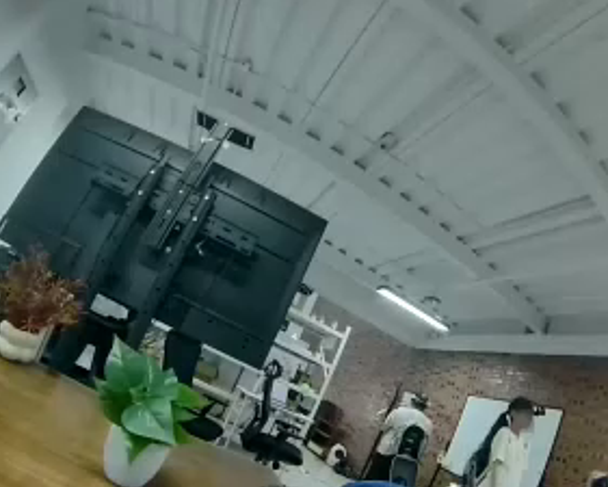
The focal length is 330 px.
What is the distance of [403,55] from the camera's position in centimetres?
198.8

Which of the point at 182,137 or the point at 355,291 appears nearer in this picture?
the point at 182,137

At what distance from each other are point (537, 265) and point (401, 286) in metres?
1.85

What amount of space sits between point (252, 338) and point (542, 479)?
9.414ft

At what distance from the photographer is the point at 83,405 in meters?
0.55

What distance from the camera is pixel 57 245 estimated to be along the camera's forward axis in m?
1.03

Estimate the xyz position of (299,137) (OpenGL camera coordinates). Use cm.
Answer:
(-2.6, 89.4, -283.3)

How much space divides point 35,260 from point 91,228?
490 mm

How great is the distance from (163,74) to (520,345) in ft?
15.78

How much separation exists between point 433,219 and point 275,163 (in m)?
1.61

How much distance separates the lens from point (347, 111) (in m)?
2.55

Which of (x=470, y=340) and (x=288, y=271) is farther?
(x=470, y=340)

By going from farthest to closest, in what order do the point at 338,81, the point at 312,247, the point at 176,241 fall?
the point at 338,81
the point at 312,247
the point at 176,241

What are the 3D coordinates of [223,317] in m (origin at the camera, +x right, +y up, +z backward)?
(-0.290, -0.262, -1.146)

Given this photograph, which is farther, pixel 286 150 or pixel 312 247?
pixel 286 150

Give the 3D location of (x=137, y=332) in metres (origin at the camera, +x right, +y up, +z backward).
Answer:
(-0.529, -0.265, -0.926)

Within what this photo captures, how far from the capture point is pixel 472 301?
13.640 ft

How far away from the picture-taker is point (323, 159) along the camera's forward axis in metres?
2.86

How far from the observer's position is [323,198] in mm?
3568

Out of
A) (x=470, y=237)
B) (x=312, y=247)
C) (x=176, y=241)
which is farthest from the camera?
(x=470, y=237)

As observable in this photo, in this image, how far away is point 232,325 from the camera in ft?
3.72

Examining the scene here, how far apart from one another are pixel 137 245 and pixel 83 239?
217 millimetres

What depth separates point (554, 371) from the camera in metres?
3.25
